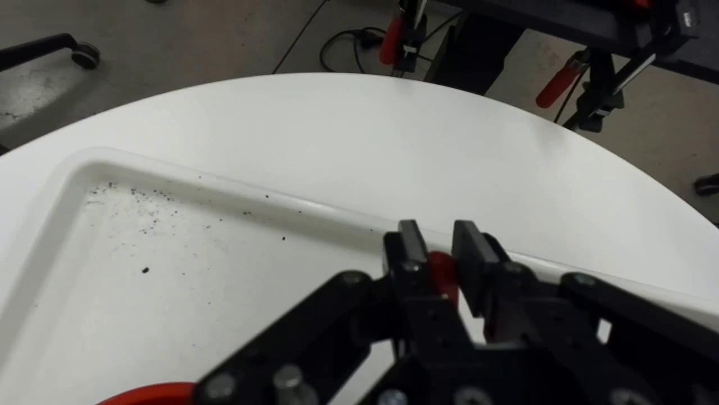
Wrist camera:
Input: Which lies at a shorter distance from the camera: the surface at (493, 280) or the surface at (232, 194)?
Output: The surface at (493, 280)
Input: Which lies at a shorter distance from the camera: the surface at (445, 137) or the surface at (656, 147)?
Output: The surface at (445, 137)
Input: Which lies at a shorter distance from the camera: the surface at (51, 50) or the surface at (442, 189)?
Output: The surface at (442, 189)
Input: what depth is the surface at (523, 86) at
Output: 1.416 m
